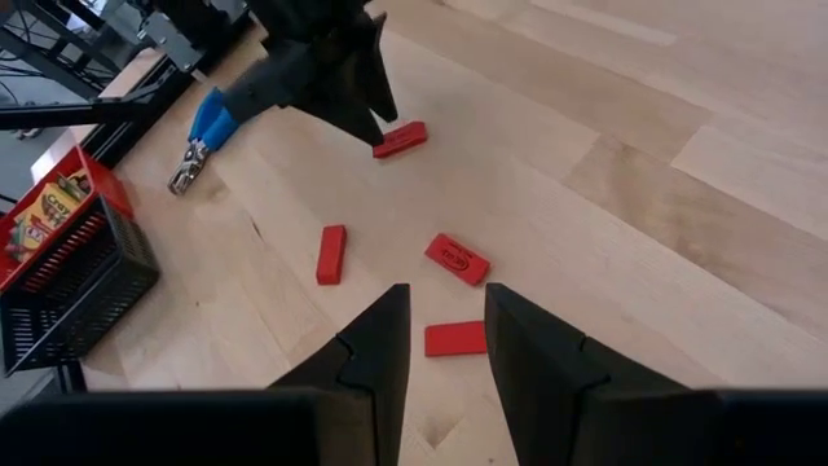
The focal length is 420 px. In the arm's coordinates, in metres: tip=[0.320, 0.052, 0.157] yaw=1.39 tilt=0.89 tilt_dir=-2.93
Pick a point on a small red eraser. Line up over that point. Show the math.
Small red eraser: pixel (446, 251)
Going straight down, the gripper lands at: (553, 374)
Error right in the image ≈ -0.061 m
Error up in the image ≈ 0.088 m
Image right, in the arm's axes = (cos(yaw), sin(yaw)) = (cos(1.39), sin(1.39)) = (0.180, 0.984)
Image up, in the arm's axes = (-sin(yaw), cos(yaw)) = (-0.984, 0.180)
Move = error right * image right + error up * image up = -0.061 * (0.180, 0.984) + 0.088 * (-0.984, 0.180) = (-0.098, -0.044) m
Goal = tip + move = (0.320, 0.052) + (-0.098, -0.044) = (0.222, 0.008) m
Distance to move = sqrt((-0.098)^2 + (-0.044)^2) = 0.107 m
Lined up before the move (within 0.02 m)? 0.107 >= 0.02, so no
